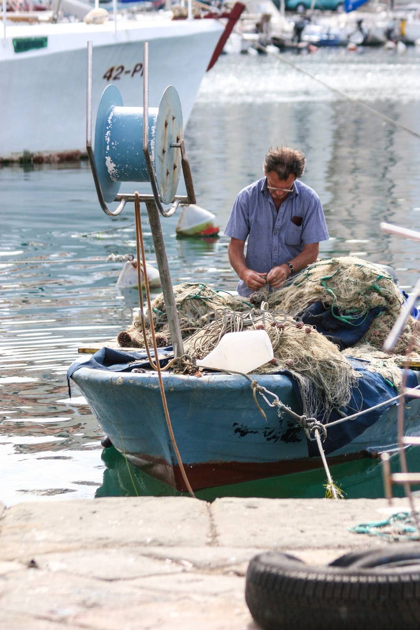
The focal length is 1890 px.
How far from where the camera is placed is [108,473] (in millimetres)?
11047

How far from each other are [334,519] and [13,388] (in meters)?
6.54

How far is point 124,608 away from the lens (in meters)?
5.92

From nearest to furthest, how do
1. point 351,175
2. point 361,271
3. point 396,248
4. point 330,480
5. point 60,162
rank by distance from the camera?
point 330,480
point 361,271
point 396,248
point 351,175
point 60,162

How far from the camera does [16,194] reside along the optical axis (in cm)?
3572

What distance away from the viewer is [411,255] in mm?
23687

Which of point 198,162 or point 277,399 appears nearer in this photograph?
point 277,399

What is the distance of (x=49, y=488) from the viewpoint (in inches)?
413

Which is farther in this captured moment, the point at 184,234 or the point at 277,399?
the point at 184,234

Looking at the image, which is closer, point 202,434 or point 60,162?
point 202,434

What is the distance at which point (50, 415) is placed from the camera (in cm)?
1273

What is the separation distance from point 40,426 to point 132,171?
3641 mm

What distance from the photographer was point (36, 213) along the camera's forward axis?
3139 centimetres

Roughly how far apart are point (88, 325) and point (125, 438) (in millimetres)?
6836

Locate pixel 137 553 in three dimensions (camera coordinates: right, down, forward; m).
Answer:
(-0.26, 0.86, 6.80)

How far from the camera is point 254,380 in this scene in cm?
948

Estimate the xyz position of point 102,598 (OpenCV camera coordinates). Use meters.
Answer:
(-0.34, 0.91, 6.07)

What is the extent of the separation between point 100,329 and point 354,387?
6861 mm

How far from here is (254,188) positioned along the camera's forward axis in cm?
1262

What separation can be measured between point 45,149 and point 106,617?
39394 millimetres

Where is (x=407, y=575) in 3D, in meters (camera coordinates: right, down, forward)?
(0.58, 0.76, 5.52)

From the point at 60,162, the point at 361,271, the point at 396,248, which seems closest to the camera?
the point at 361,271

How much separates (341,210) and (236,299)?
61.3ft
